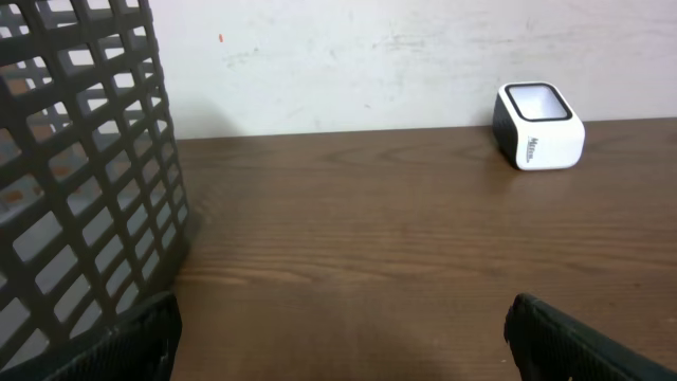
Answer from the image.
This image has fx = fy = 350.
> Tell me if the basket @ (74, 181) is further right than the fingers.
No.
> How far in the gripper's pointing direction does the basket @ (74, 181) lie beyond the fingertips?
0.095 m.
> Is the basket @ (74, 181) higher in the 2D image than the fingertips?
Yes.
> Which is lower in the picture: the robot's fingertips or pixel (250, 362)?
Pixel (250, 362).
